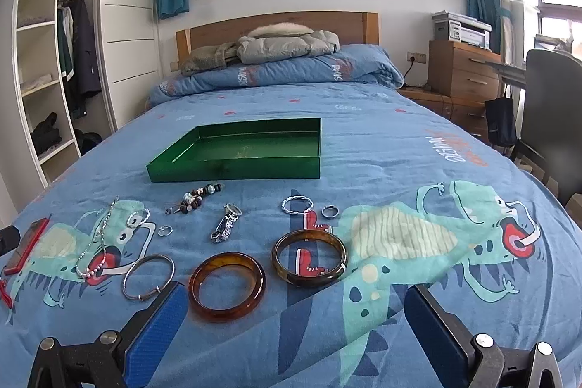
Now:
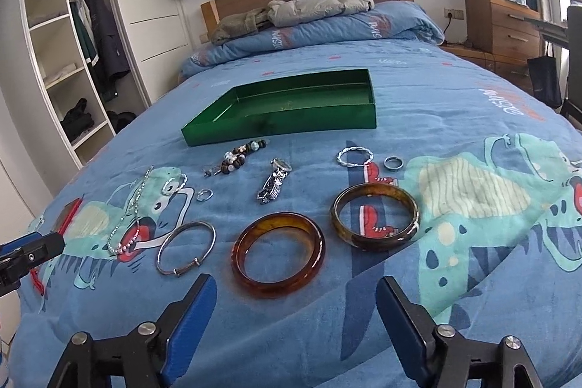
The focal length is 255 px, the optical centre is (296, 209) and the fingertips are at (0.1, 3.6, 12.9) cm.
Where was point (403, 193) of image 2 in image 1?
[335, 239]
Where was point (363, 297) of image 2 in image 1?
[295, 323]
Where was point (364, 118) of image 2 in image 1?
[310, 169]
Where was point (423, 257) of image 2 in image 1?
[347, 292]
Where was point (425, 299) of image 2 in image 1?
[348, 326]
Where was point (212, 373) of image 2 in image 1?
[172, 384]
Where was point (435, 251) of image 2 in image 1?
[358, 288]
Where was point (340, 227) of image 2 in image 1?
[278, 266]
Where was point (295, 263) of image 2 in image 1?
[240, 295]
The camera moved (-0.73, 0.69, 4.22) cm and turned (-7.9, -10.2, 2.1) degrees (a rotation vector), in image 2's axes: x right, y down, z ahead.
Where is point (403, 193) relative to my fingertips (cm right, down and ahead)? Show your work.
Match in image 1: (335, 239)
Lens distortion: too large to triangulate
Estimated depth ≈ 21.0 cm
Right of the camera ≈ 9.4 cm
Down from the camera ≈ -1.4 cm
Offset = (right, down, depth) − fingertips = (9.4, -1.4, 21.0) − (0.1, 3.6, 12.9) = (9.3, -5.0, 8.1) cm
Is that point where the fingertips would close? no
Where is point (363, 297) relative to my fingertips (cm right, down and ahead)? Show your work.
Match in image 1: (295, 323)
Lens distortion: too large to triangulate
Estimated depth ≈ 15.3 cm
Right of the camera ≈ 4.3 cm
Down from the camera ≈ 5.6 cm
Offset = (right, down, depth) − fingertips = (4.3, 5.6, 15.3) − (0.1, 3.6, 12.9) = (4.2, 2.0, 2.4) cm
Is that point where the fingertips would close? no
